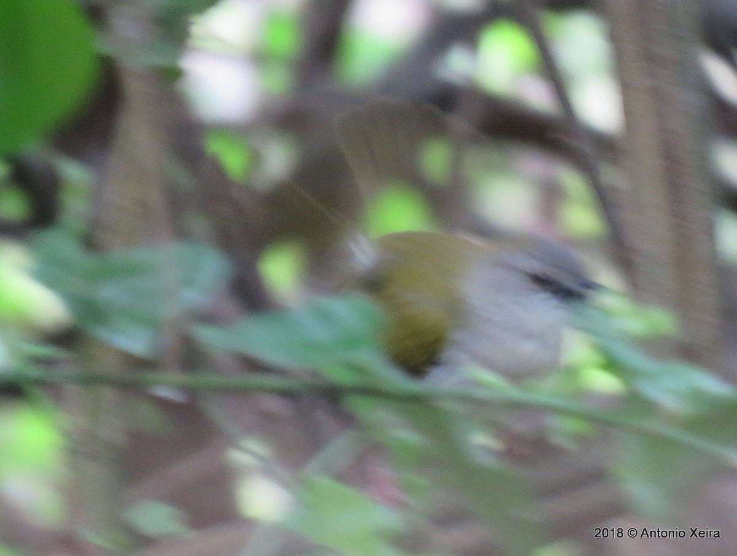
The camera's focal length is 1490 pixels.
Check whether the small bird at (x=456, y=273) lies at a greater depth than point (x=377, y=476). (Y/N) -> Y.
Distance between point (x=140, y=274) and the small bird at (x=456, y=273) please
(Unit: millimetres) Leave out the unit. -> 210
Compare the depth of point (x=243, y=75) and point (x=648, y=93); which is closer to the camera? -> point (x=648, y=93)
